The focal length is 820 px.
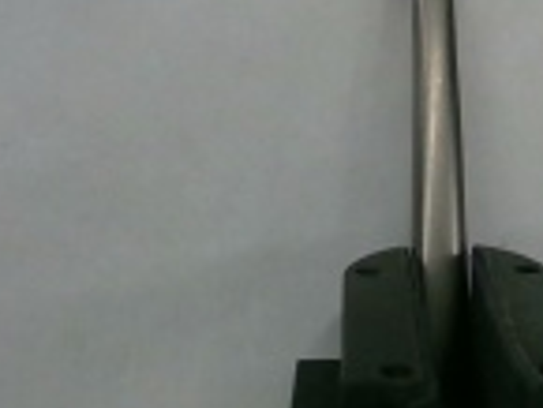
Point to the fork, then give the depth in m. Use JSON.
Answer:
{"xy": [436, 91], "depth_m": 0.109}

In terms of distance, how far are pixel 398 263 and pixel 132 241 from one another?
1.58 inches

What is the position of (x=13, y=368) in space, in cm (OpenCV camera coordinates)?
(-3.5, 2.3, 11.5)

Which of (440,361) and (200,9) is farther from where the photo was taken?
(200,9)

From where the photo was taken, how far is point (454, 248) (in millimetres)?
97

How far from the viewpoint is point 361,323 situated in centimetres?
8.2

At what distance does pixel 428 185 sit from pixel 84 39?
0.051 m

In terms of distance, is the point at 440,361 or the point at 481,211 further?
the point at 481,211

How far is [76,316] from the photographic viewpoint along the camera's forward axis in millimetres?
115

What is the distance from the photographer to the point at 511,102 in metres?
0.115

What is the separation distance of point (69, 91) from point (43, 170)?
11 millimetres

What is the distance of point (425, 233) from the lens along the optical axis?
9.9 cm

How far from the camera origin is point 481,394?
0.275ft

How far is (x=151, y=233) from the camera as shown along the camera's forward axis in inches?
4.53

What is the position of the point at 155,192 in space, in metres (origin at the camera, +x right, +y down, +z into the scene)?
(-0.015, -0.001, 0.115)

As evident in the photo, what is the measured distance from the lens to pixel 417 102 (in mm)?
112
